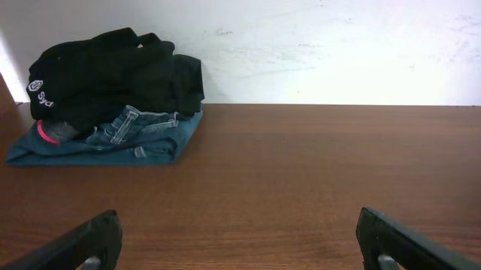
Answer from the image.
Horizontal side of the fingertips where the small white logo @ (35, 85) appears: left
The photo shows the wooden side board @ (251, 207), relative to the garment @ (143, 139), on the right.
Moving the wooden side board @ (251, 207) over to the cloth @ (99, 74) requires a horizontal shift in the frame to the left.
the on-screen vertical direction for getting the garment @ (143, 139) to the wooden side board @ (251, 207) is down
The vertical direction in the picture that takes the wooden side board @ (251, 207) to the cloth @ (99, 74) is up.
